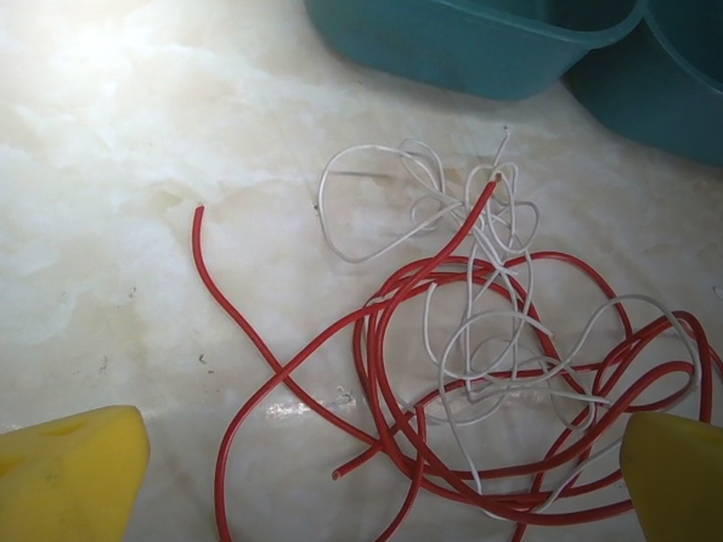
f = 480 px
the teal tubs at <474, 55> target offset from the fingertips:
Right: 40 millimetres, up: 60 millimetres, forward: 161 millimetres.
